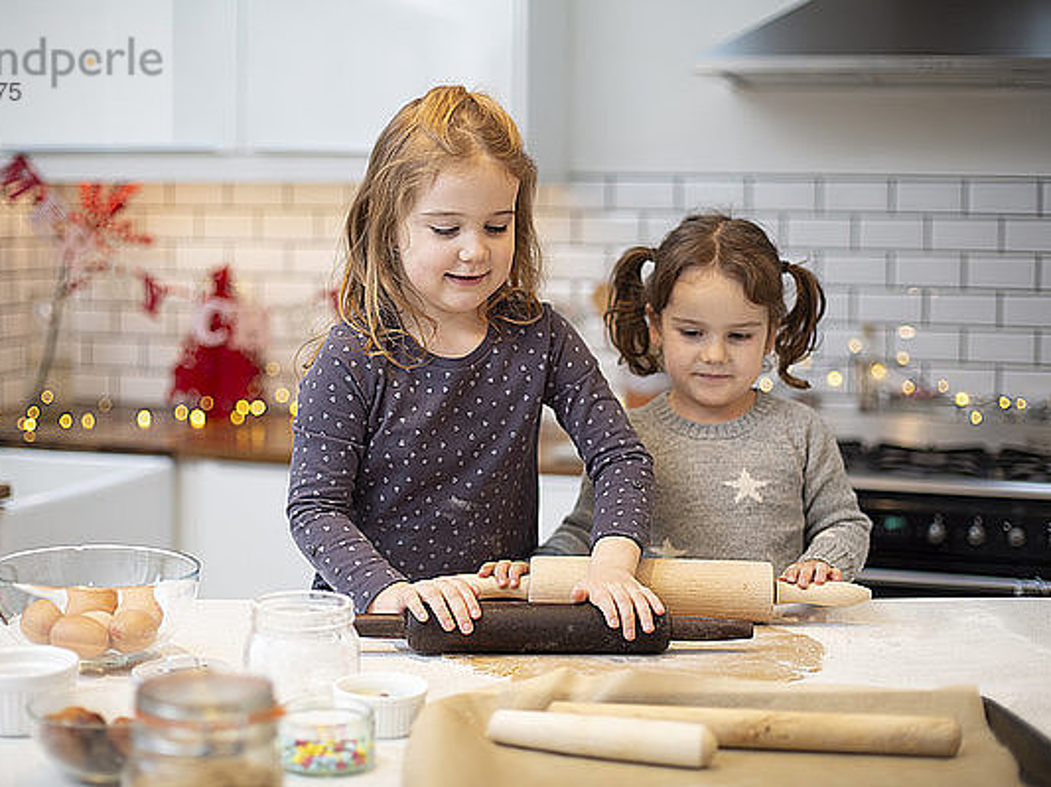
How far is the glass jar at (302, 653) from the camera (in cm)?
115.6
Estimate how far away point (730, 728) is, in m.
1.104
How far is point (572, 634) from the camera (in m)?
1.357
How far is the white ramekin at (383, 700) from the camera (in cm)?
115.6
